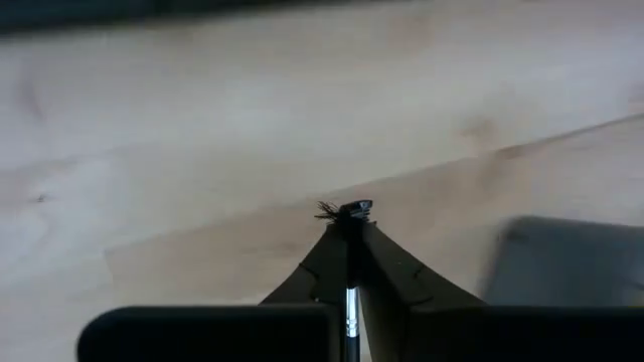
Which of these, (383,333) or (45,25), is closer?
(383,333)

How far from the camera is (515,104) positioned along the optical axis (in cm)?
19.7

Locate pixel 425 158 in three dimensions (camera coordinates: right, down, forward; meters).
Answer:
(0.057, -0.015, 0.185)

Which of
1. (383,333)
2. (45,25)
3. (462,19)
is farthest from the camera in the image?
(462,19)

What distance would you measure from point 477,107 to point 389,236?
9.2cm

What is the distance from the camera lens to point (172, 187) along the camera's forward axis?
15.0 centimetres

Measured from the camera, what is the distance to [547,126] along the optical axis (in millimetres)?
206

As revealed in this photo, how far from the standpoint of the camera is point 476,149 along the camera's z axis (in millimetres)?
193

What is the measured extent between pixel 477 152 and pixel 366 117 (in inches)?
2.92

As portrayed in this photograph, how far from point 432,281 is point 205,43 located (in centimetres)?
13.8

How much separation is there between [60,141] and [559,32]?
276mm

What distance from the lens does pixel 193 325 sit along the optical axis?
3.5 centimetres

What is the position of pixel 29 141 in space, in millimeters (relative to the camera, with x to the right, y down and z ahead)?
(-121, -18, 133)

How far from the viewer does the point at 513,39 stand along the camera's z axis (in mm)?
191

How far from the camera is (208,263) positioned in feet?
0.52

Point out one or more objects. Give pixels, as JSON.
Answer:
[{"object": "thin dark-tipped paintbrush", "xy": [349, 303]}]

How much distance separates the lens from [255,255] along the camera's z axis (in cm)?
16.5

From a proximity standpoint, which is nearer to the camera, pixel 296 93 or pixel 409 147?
pixel 296 93
